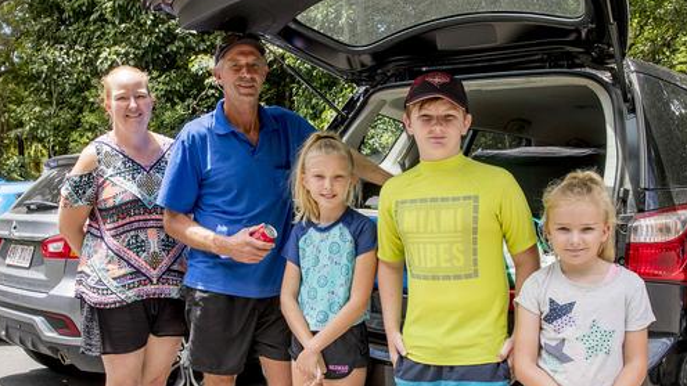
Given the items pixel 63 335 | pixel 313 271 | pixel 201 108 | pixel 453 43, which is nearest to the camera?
pixel 313 271

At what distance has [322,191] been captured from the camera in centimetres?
258

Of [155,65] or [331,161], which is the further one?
[155,65]

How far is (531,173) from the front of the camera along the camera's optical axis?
3.69 metres

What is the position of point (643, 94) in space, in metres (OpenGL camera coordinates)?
(1.08, 0.35, -2.60)

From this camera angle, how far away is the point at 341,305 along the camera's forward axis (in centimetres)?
253

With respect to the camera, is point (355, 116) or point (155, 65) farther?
point (155, 65)

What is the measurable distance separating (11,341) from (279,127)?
8.69 ft

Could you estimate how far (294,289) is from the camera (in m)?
2.65

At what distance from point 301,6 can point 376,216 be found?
899mm

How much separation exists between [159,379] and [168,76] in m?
8.01

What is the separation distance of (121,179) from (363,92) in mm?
1298

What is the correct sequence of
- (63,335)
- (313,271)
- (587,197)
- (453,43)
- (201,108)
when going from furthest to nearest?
(201,108)
(63,335)
(453,43)
(313,271)
(587,197)

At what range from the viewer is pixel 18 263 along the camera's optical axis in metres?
4.58

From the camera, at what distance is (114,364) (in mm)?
3009

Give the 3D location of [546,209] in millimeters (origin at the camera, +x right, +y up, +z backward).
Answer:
(631, -52, -2236)

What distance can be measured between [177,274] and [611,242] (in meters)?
1.80

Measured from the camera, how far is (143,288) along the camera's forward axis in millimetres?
3000

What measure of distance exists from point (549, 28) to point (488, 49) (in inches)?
13.6

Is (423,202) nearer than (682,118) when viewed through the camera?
Yes

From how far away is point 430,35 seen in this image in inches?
122

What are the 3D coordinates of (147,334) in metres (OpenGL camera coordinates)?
(-0.85, -0.61, -3.08)

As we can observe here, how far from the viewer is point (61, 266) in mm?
4282
